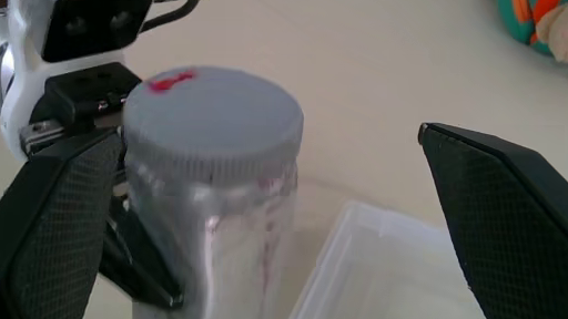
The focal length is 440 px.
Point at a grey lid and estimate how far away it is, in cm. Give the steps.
Position in the image: (206, 124)
Opposite edges: (124, 112), (301, 138)
Apparent size = √((301 - 124)² + (138 - 112)²) = 179 px
Actual size ≈ 5.2 cm
Depth = focal length · actual size / apparent size = 440 · 5.2 / 179 = 12.8 cm
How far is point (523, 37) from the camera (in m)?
0.478
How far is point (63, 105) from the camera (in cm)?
16.9
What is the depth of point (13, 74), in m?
0.200
